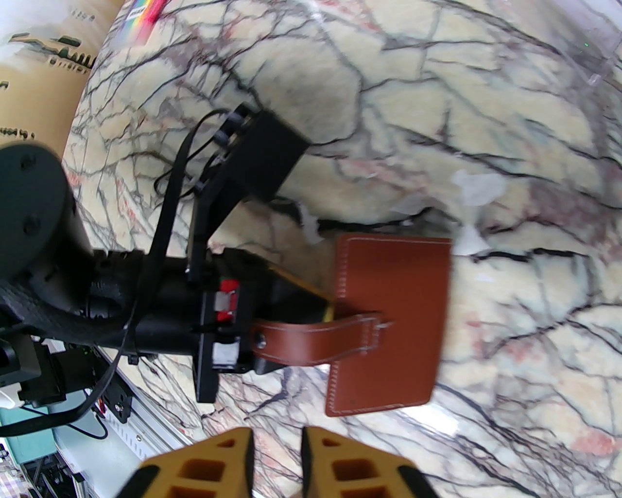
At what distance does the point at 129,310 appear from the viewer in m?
0.137

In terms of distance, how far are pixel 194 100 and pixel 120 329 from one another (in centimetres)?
24.4

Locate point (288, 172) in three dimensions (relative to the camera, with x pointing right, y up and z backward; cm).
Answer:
(0.4, 4.0, -16.2)

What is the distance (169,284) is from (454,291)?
0.167m

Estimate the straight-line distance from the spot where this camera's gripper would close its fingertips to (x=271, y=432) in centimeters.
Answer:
19.6

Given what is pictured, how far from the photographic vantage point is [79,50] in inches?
16.93

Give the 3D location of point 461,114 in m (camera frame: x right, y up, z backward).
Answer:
(0.120, 0.091, -0.176)

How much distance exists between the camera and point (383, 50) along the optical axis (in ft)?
0.652

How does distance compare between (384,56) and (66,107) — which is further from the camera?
(66,107)

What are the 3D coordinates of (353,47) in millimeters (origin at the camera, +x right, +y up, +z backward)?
(56, 158, -210)

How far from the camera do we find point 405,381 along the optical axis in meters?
0.169

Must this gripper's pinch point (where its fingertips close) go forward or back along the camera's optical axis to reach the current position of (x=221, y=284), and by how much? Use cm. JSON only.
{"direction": "forward", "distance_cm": 4.9}

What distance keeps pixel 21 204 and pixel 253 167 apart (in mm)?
109

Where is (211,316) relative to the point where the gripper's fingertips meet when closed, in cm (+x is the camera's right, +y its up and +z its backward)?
(-3.2, 2.0, -4.9)

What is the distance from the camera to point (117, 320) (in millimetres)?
130

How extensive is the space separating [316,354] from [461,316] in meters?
0.104

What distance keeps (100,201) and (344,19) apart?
0.357 meters

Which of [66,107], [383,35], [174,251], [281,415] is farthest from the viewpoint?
[66,107]

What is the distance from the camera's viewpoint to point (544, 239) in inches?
5.96

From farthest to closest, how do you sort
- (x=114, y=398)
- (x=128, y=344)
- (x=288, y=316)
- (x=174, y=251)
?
(x=114, y=398)
(x=174, y=251)
(x=288, y=316)
(x=128, y=344)

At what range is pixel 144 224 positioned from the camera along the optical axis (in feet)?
1.070

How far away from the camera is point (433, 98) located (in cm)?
18.4

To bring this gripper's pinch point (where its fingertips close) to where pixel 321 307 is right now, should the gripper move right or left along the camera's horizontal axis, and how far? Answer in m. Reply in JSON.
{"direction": "right", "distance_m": 0.020}

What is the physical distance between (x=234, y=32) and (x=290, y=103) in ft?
0.389

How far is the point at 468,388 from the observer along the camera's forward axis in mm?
176

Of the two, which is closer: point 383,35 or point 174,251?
point 383,35
